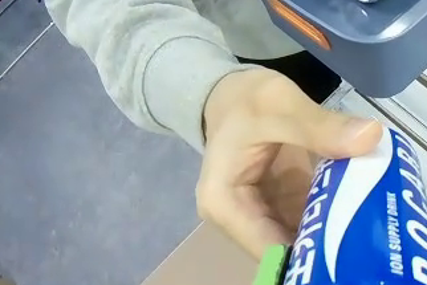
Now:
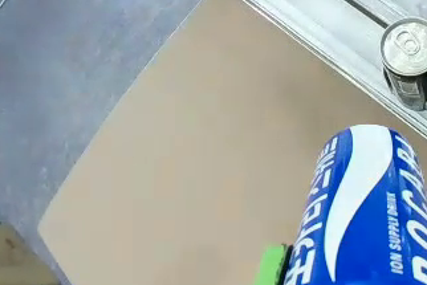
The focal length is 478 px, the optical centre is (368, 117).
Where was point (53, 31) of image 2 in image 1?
[73, 95]
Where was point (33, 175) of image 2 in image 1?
[41, 236]
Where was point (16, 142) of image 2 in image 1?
[25, 199]
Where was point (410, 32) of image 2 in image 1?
out of view
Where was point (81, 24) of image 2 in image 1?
[103, 94]
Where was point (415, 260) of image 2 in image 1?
on the gripper
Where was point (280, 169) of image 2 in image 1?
out of view
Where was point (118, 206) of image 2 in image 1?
out of view
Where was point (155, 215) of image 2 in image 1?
out of view
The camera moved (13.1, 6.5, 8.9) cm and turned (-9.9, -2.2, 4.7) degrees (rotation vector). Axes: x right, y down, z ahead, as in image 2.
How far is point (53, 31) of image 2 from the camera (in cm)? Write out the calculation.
In image 1: (73, 95)
Lens distortion: too large to triangulate
Depth by eye ≈ 172.9 cm
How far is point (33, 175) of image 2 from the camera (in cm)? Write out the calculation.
In image 1: (41, 236)
Lens distortion: too large to triangulate
Depth by eye ≈ 157.9 cm
